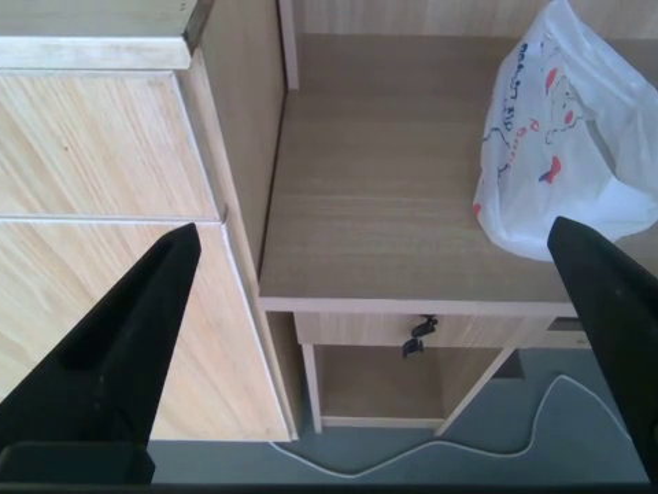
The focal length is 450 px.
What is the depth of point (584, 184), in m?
0.380
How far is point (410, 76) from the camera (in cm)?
65.2
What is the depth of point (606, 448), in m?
1.063
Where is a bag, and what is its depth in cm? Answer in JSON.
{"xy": [579, 132], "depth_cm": 38.8}
